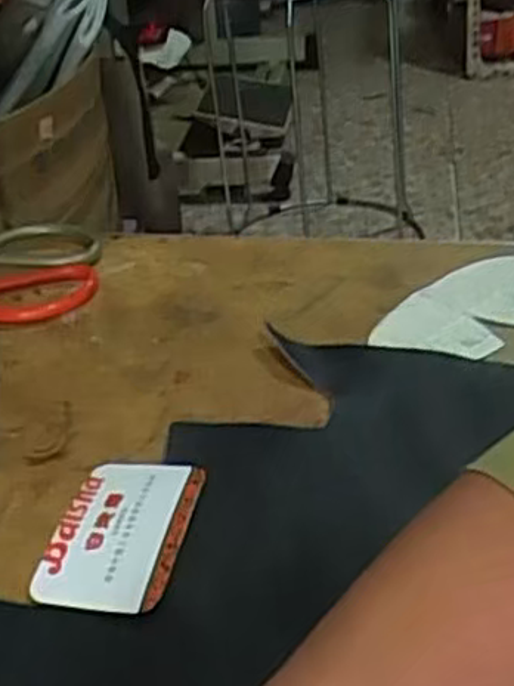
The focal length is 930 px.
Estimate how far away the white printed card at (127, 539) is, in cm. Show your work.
Edges: (142, 463), (88, 611)
Physical span ≈ 7.3 cm
Span in the image = √((142 − 88)² + (611 − 463)²) = 158 px
Distance from the camera = focal length × physical span / span in the image = 930 × 7.3 / 158 = 43.0 cm
